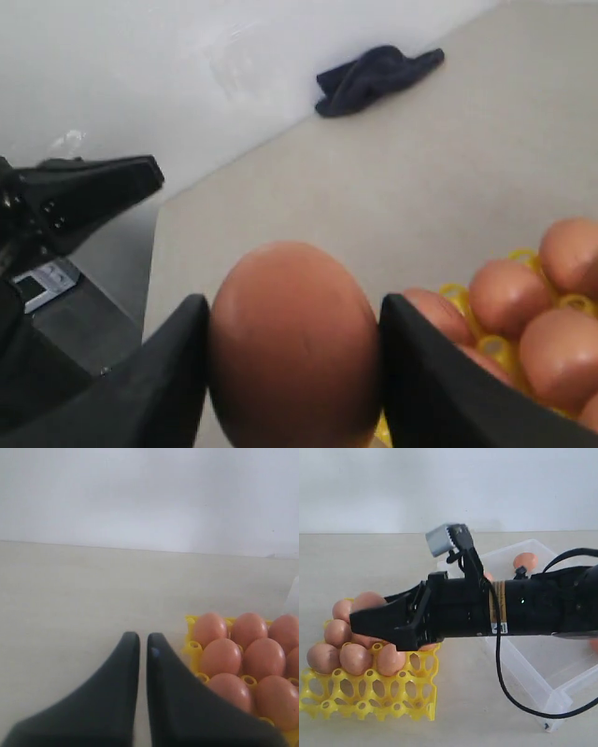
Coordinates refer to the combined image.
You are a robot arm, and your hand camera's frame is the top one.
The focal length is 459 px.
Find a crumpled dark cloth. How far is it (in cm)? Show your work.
Pixel: (374, 77)
Endpoints: (365, 52), (386, 95)
Apparent span = sqrt((386 - 365)^2 + (95 - 52)^2) = 48 px
True span ≈ 7.6 cm
Depth = focal length * true span / apparent span = 459 * 7.6 / 48 = 72.7 cm
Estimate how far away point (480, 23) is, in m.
0.76
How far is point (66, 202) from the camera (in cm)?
27.8
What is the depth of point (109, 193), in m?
0.28
